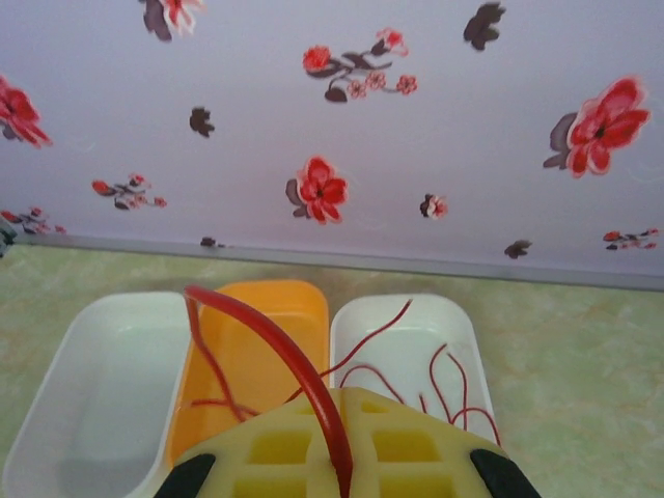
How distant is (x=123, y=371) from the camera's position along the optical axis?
52.6cm

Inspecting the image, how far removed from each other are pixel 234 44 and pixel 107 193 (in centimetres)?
35.0

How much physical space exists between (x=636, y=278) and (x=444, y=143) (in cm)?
36.0

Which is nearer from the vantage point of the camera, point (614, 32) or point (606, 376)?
point (614, 32)

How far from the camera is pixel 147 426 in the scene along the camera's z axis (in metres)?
0.48

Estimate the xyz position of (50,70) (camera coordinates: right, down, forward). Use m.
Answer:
(-0.338, -0.213, 0.474)

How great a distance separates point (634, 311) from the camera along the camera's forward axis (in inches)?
20.78

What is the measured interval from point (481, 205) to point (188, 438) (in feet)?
1.48

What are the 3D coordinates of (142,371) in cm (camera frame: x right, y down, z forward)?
(-25.1, 16.0, 52.4)

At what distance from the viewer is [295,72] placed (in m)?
0.43

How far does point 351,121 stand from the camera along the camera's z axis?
0.47 metres

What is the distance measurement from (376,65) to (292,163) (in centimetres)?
16.8

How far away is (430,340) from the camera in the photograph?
51.9cm

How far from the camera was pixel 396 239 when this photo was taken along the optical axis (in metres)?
0.60

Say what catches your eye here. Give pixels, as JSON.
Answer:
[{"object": "red cable", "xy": [269, 330]}]

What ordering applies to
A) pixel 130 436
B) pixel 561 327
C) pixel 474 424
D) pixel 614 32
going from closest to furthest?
pixel 614 32 < pixel 474 424 < pixel 130 436 < pixel 561 327

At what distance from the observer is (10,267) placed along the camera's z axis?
2.184 ft
